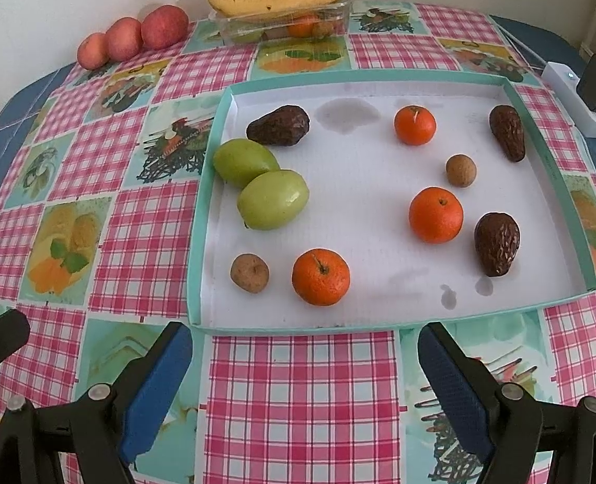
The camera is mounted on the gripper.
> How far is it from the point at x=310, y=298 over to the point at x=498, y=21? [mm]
about 574 mm
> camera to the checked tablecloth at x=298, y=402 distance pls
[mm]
about 185 mm
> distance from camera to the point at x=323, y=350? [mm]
about 201 mm
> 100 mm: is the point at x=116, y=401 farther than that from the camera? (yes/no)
no
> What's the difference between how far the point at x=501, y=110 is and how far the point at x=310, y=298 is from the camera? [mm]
about 36 mm
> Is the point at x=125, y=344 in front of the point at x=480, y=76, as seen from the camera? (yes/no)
yes
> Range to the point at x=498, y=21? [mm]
about 380 mm
